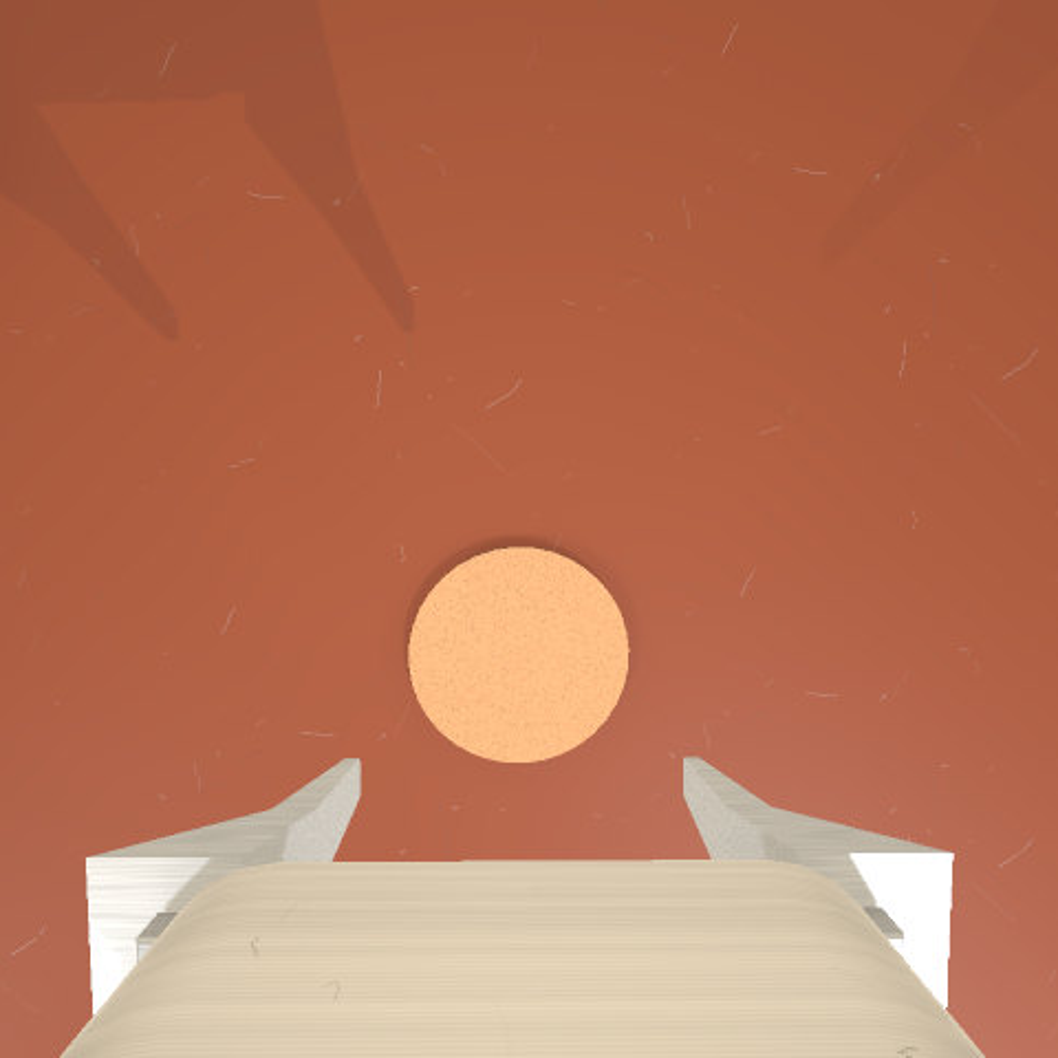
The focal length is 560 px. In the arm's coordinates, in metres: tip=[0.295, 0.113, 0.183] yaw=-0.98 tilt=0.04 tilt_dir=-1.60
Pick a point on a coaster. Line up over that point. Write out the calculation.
Coaster: pixel (519, 655)
Spot straight below the gripper: (514, 652)
Error right in the picture ≈ 0.001 m
Error up in the picture ≈ -0.002 m
Picture right, in the arm's axes = (cos(yaw), sin(yaw)) = (cos(-0.98), sin(-0.98)) = (0.557, -0.830)
Picture up, in the arm's axes = (-sin(yaw), cos(yaw)) = (0.830, 0.557)
Move = error right × picture right + error up × picture up = 0.001 × (0.557, -0.830) + (-0.002) × (0.830, 0.557) = (-0.001, -0.002) m
Goal = tip + move = (0.295, 0.113) + (-0.001, -0.002) = (0.294, 0.111) m
Distance to move = √((-0.001)² + (-0.002)²) = 0.002 m
Lined up before the move (within 0.02 m)? 0.002 < 0.02, so yes
